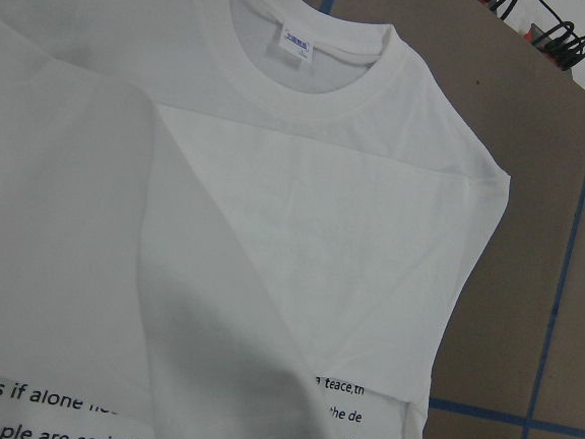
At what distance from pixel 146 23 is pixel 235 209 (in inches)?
5.61

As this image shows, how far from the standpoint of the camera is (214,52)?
1.149ft

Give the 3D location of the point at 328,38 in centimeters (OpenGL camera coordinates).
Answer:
(3.0, 15.1, -39.5)

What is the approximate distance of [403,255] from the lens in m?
0.435

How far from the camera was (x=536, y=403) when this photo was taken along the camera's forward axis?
20.93 inches

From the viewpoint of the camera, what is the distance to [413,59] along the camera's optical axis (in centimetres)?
43.6

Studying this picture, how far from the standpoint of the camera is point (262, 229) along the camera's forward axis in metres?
0.370

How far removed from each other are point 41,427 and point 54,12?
0.261 metres

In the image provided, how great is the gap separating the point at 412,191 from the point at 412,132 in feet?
0.179

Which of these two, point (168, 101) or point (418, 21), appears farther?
point (418, 21)

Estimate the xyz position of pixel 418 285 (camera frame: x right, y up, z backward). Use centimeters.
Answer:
(11.9, -6.2, -44.4)

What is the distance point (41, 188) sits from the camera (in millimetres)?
290

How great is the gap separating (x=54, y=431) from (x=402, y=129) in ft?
1.176

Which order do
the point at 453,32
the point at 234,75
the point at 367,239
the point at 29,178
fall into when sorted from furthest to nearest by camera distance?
the point at 453,32 > the point at 367,239 > the point at 234,75 > the point at 29,178

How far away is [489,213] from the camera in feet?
1.583

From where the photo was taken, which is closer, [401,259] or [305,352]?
[305,352]

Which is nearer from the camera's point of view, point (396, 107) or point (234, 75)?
point (234, 75)

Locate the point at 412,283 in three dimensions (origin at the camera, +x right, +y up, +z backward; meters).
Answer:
(0.113, -0.060, -0.441)

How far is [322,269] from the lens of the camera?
39.6 cm

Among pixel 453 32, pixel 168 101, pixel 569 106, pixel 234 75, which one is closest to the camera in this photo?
pixel 168 101

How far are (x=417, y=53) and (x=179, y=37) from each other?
22.5 cm

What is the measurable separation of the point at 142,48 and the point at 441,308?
1.138ft

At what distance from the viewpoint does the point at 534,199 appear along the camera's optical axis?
0.525 meters
